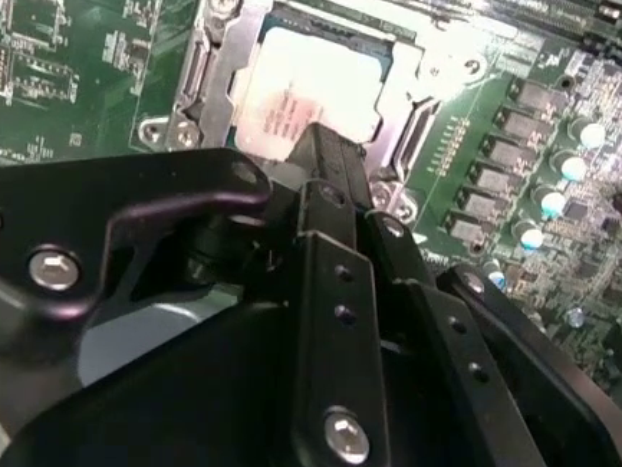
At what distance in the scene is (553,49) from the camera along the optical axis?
18.2 cm

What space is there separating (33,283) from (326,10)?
0.135 metres

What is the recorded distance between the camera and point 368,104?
184 mm

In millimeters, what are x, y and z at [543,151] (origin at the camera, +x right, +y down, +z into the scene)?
(81, -29, 200)

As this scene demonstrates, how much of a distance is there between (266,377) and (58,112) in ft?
0.500

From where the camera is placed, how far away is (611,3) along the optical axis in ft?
0.555

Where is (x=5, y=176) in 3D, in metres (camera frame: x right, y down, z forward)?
(-0.044, -0.008, 0.079)

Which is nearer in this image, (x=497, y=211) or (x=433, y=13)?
(x=433, y=13)

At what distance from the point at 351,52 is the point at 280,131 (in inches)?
1.35

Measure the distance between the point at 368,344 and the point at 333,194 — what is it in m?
0.055

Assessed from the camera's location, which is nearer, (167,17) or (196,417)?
(196,417)

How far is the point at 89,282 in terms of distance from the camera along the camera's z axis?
0.072 m

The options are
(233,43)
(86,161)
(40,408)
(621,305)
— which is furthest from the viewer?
(621,305)

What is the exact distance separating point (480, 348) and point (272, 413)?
39 millimetres

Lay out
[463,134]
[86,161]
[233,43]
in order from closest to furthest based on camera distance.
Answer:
[86,161]
[233,43]
[463,134]

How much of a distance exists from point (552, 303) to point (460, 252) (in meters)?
0.045

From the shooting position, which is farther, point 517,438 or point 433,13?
point 433,13

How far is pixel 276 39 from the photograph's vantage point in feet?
0.565

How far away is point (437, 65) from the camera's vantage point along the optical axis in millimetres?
180

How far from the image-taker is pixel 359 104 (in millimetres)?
183

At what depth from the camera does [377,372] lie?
7.8 centimetres

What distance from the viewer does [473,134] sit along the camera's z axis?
0.644 feet

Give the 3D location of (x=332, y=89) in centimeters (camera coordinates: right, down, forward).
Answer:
(0.7, -4.6, 18.0)
